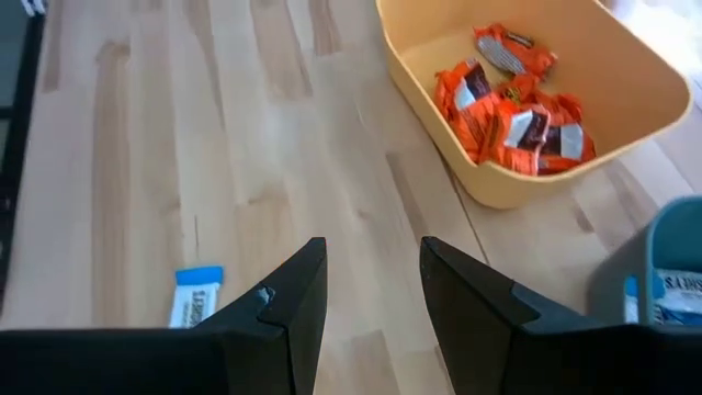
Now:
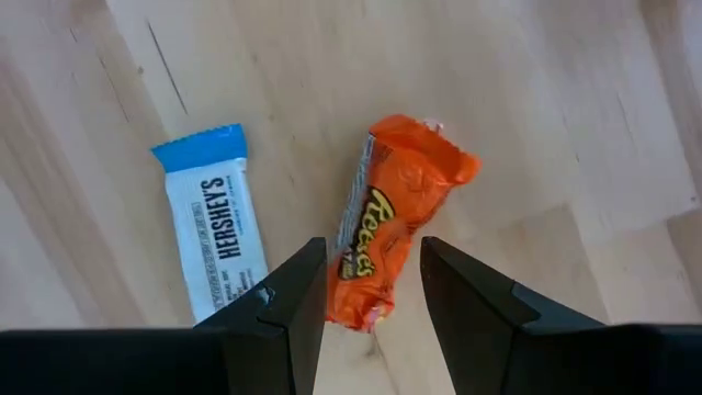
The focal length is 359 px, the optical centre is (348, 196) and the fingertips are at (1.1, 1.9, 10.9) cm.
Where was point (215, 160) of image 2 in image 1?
[204, 282]
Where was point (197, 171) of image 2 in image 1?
[193, 287]
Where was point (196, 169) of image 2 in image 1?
[193, 286]
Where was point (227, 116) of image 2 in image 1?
[217, 263]
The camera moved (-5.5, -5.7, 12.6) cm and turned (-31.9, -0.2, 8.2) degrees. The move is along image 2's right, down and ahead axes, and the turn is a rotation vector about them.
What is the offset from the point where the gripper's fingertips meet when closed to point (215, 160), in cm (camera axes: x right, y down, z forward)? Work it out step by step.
In image 1: (204, 282)
Lens distortion: small
Corrected for the turn = (204, 282) rotated by (31.9, 0.2, -8.2) degrees = (203, 98)
Disparity in y = 98 - 160 = -62 px
Pixels from centre = 98 - 196 = -98 px
Depth = (focal length * move down - pixels from centre * move ahead) / disparity = (359 * (-5.7) - (-98) * 12.6) / (-62) = (-2046.3 - (-1234.8)) / (-62) = -811.5 / (-62) = 13.1 cm
Right of the camera = (x - centre x) * depth / focal length = (215 - 348) * 13.1 / 359 = -4.9 cm
Down from the camera = (y - centre y) * depth / focal length = (160 - 196) * 13.1 / 359 = -1.3 cm
Offset = (right, down, depth) - fingertips = (-4.9, -1.3, 13.1) - (1.1, 1.9, 10.9) = (-6.0, -3.2, 2.2) cm
Between the fingers? no
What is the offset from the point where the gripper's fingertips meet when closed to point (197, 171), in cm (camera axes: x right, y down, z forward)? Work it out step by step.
In image 1: (193, 287)
Lens distortion: small
Corrected for the turn = (193, 287) rotated by (31.9, 0.2, -8.2) degrees = (194, 104)
Disparity in y = 104 - 171 = -67 px
Pixels from centre = 104 - 196 = -92 px
Depth = (focal length * move down - pixels from centre * move ahead) / disparity = (359 * (-5.7) - (-92) * 12.6) / (-67) = (-2046.3 - (-1159.2)) / (-67) = -887.1 / (-67) = 13.2 cm
Right of the camera = (x - centre x) * depth / focal length = (197 - 348) * 13.2 / 359 = -5.6 cm
Down from the camera = (y - centre y) * depth / focal length = (171 - 196) * 13.2 / 359 = -0.9 cm
Offset = (right, down, depth) - fingertips = (-5.6, -0.9, 13.2) - (1.1, 1.9, 10.9) = (-6.7, -2.8, 2.3) cm
Between the fingers? no
